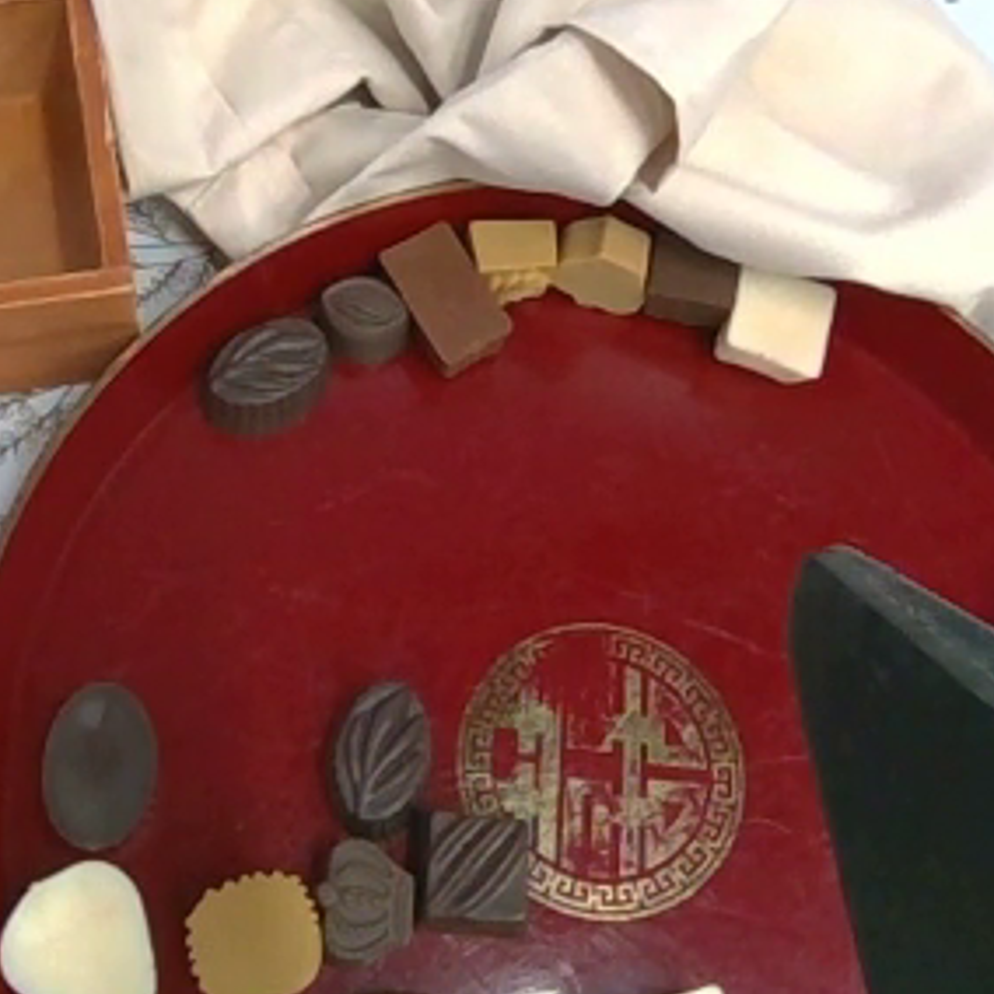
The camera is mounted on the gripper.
Starting at the middle of the photo, does the path to the chocolate at (99, 750) head towards or away from the right border? Away from.
After spinning the image a full circle, would the chocolate at (99, 750) lie right or left of centre? Left.
